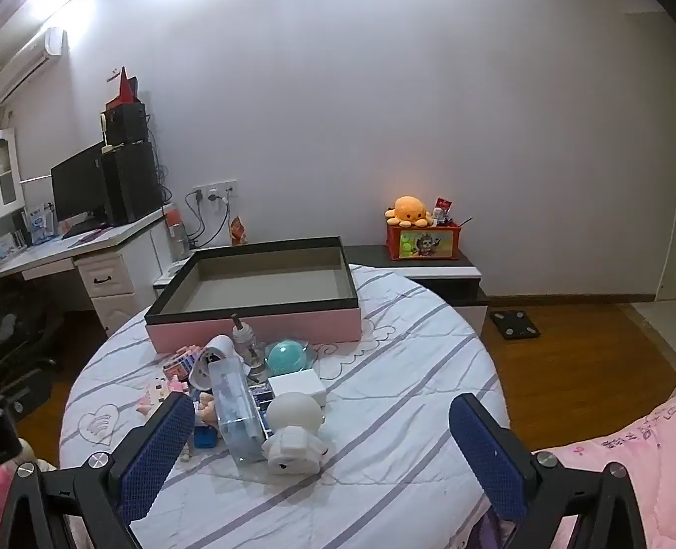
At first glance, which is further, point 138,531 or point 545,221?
point 545,221

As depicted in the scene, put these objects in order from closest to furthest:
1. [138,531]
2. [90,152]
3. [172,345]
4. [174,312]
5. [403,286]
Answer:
[138,531] → [172,345] → [174,312] → [403,286] → [90,152]

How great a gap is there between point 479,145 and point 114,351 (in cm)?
163.0

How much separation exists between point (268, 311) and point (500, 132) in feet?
5.058

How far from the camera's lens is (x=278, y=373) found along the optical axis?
30.4 cm

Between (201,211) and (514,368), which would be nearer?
(514,368)

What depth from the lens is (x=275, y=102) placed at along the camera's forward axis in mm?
1255

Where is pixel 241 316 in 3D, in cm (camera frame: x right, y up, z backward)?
(-11.3, -4.9, -34.5)

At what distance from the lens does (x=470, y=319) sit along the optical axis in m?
1.294

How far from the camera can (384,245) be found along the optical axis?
1.550 meters

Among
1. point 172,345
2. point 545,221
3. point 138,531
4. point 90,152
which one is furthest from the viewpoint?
point 545,221

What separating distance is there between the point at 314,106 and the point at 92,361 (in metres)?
1.334

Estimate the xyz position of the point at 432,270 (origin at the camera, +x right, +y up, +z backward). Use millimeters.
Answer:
(402, 21, -1255)

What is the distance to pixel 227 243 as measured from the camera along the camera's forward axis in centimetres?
153.5

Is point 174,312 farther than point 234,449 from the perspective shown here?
Yes

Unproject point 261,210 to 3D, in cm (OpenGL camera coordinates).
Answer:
(-38.1, 32.7, -147.9)

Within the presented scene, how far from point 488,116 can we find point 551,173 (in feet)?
1.647

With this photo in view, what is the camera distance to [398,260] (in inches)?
53.15

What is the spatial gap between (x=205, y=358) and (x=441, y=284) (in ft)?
3.736

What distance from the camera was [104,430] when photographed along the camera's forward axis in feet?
0.740

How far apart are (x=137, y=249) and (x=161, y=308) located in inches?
37.99

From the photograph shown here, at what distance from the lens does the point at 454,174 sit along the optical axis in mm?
1403

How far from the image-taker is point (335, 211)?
4.887 feet
